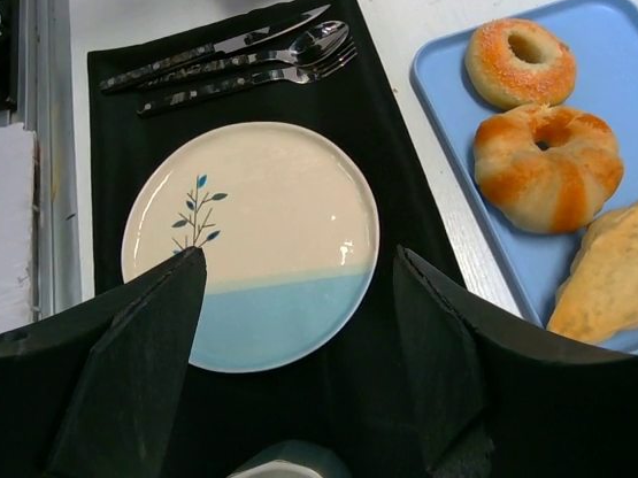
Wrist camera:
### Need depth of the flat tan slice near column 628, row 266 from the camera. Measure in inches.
11.7 inches

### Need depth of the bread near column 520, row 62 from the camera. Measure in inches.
14.9 inches

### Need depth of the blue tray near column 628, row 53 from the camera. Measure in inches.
16.1 inches

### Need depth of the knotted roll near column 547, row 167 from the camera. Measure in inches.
12.8 inches

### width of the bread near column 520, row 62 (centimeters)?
8.8 centimeters

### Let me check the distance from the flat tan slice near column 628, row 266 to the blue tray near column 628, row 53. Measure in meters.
0.226 meters

